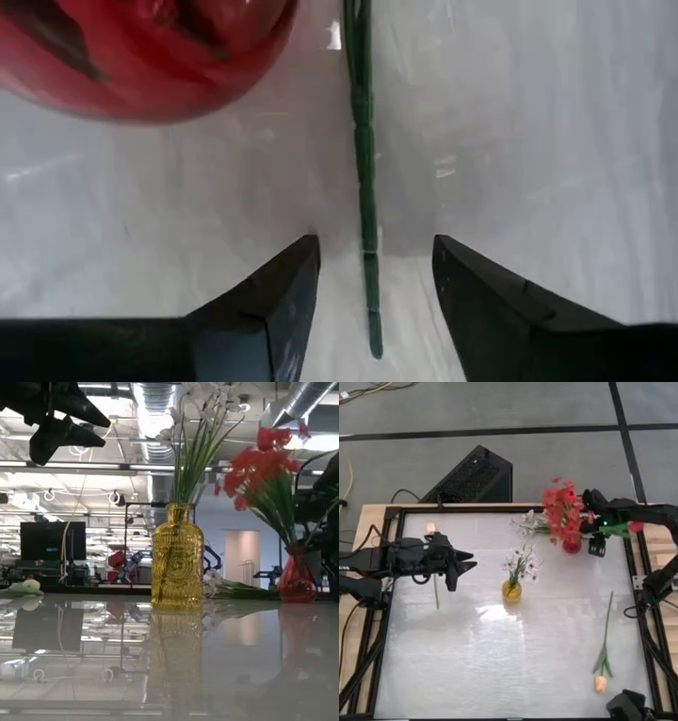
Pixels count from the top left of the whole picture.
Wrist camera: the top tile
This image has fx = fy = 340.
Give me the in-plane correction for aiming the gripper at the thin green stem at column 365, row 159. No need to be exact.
The offset is 0 cm to the left and 3 cm up.
